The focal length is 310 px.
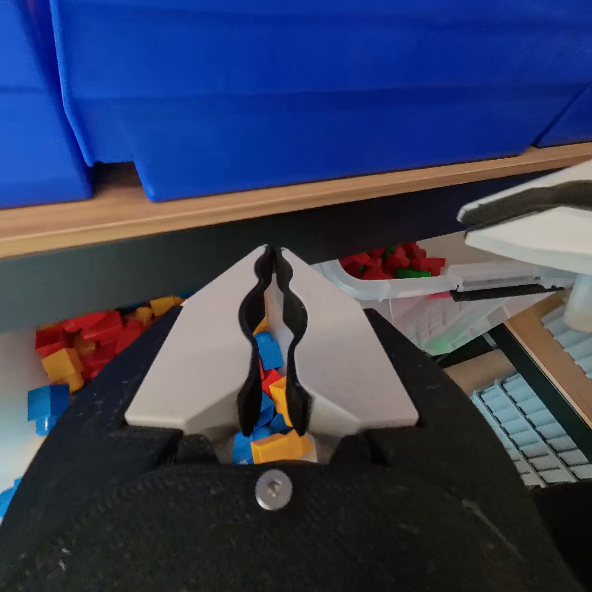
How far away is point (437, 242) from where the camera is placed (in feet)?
2.235

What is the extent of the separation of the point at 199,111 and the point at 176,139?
0.016 meters

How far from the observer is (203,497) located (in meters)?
0.050

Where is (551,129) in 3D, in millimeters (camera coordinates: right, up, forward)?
(189, 125, 232)

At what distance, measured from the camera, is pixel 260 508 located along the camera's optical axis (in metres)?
0.050

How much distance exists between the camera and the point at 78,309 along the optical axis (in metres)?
0.169

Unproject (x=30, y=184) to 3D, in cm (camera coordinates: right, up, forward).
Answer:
(-11.5, 4.9, 12.4)

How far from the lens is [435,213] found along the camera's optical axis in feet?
0.777

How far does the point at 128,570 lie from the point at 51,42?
0.146 meters

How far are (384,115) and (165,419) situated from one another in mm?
166

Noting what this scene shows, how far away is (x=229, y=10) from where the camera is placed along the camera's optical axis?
94mm

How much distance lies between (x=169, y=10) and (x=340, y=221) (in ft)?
0.448

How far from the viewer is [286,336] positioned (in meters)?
0.435

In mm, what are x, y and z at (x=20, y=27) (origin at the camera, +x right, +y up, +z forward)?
(-82, 80, 83)

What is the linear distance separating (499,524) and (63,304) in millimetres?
197

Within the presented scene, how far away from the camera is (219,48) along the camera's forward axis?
10.2 centimetres

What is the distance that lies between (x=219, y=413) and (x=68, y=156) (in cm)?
12.6

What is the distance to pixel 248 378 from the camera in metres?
0.074
